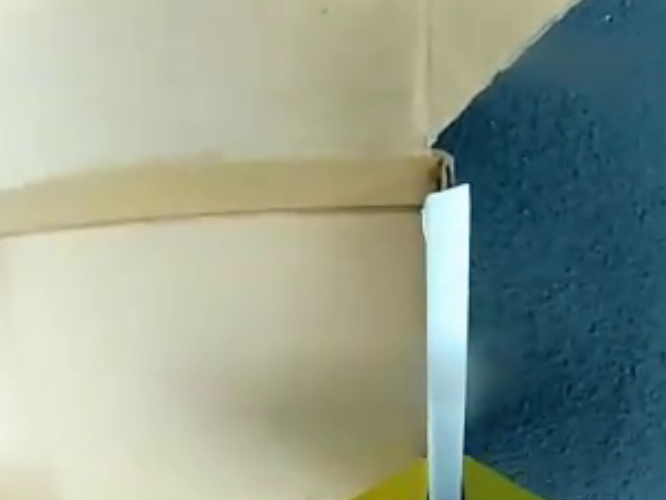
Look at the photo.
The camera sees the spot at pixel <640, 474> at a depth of 3.6 in.
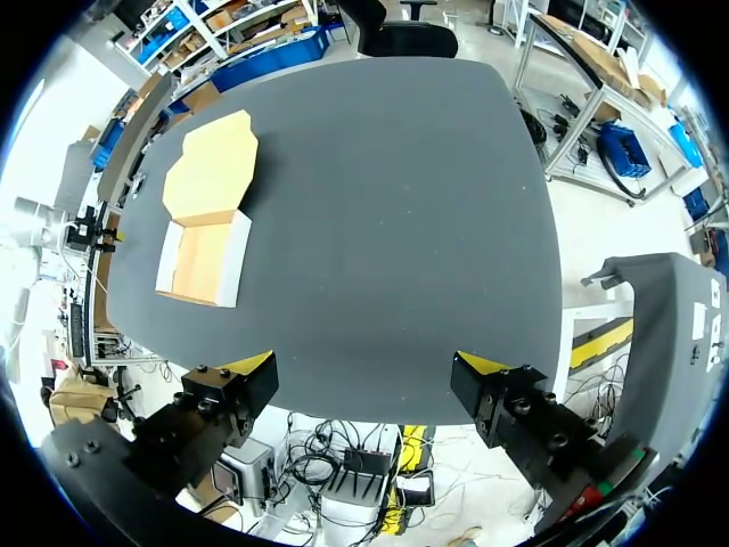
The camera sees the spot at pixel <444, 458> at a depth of 33.2 in.
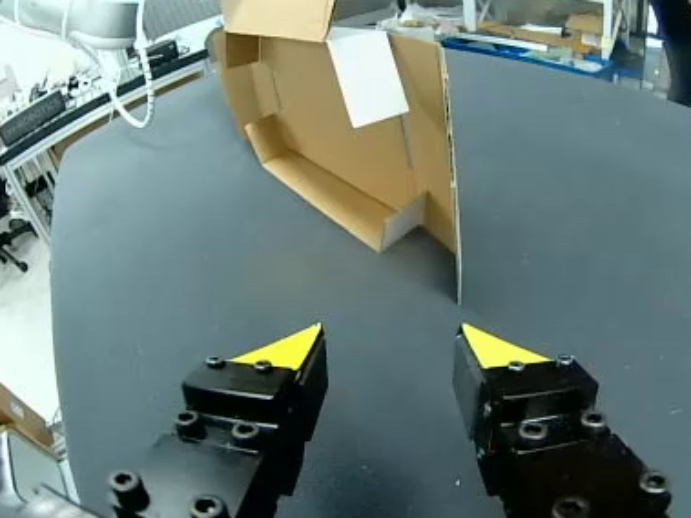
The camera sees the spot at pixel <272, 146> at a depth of 15.0 in.
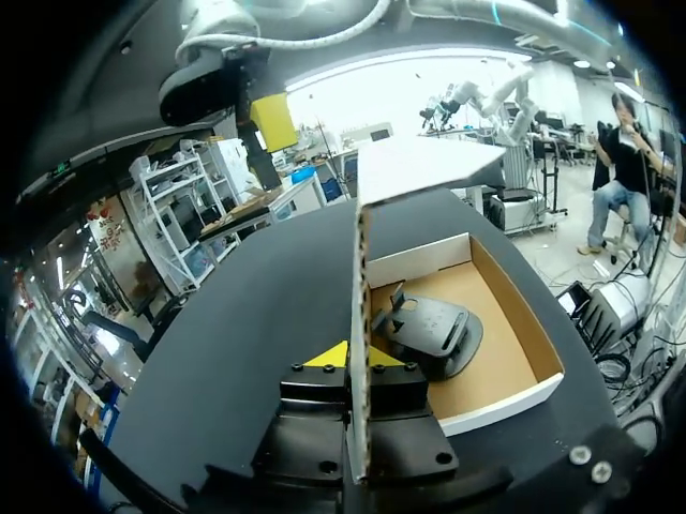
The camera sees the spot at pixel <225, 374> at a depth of 9.4 in.
